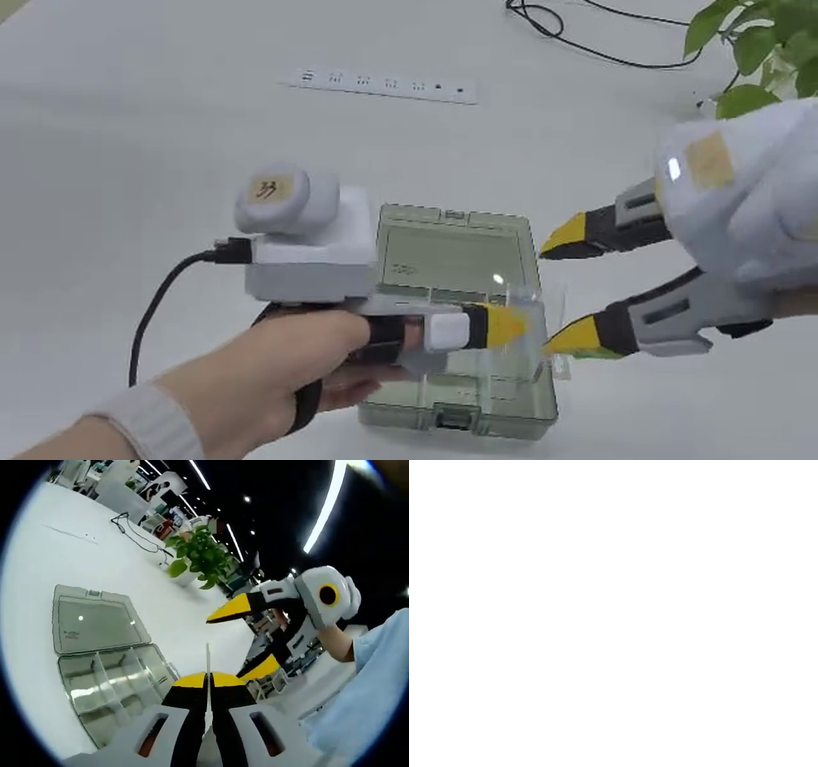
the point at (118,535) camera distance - 42.1 centimetres
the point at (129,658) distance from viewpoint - 16.5 centimetres
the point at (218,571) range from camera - 58.8 centimetres
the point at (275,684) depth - 209.2 centimetres
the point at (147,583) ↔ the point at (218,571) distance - 32.3 centimetres
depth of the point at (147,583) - 40.2 centimetres
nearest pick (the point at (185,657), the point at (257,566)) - The point at (185,657)
